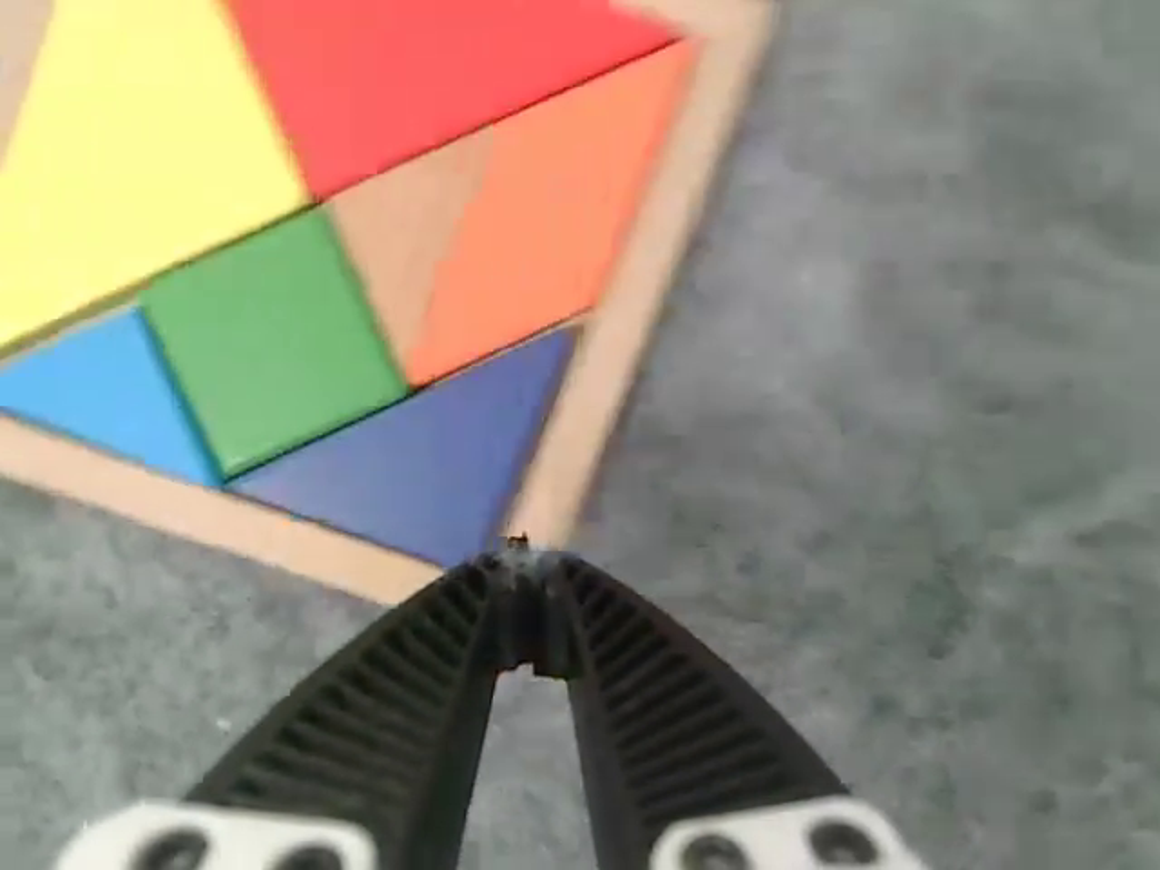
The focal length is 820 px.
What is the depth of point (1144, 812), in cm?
16.5
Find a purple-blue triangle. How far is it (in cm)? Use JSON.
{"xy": [417, 479], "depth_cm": 14.9}
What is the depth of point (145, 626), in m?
0.16
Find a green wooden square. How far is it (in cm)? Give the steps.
Pixel: (276, 352)
Opposite edges: (228, 247), (316, 436)
Apparent span = √((316 - 228)² + (436 - 247)²) = 208 px
True span ≈ 3.5 cm
Distance from the camera = focal length × true span / apparent span = 820 × 3.5 / 208 = 13.8 cm
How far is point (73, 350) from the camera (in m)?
0.14
